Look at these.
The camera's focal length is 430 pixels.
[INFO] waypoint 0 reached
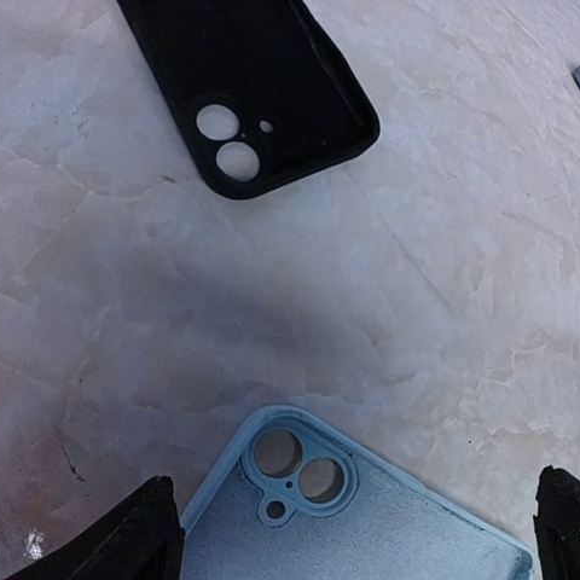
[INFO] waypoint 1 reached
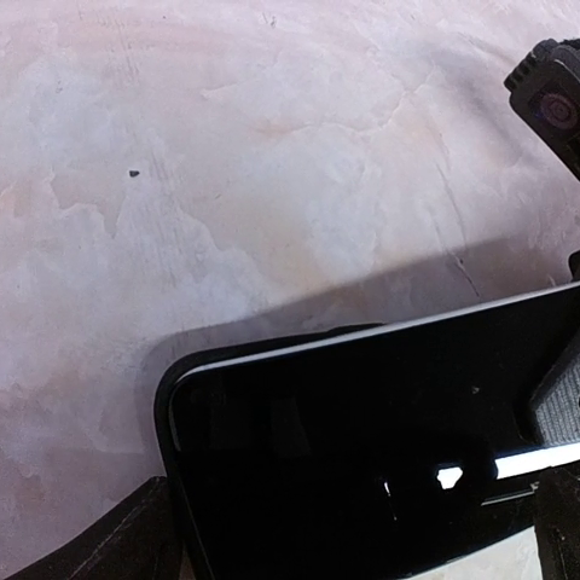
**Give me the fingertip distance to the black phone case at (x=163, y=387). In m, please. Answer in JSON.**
{"value_m": 0.055}

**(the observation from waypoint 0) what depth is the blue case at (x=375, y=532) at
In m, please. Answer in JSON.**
{"value_m": 0.139}

